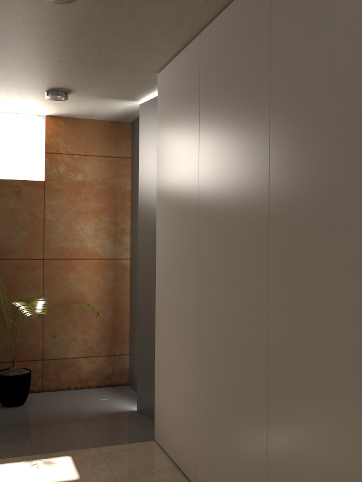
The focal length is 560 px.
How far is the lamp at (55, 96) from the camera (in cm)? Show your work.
Edges: (44, 94), (68, 96)
Physical span ~ 18.1 cm
Span in pixels = sqrt((68 - 44)**2 + (96 - 94)**2) = 24 px
Depth = focal length * physical span / span in pixels = 560 * 18.1 / 24 = 422.3 cm
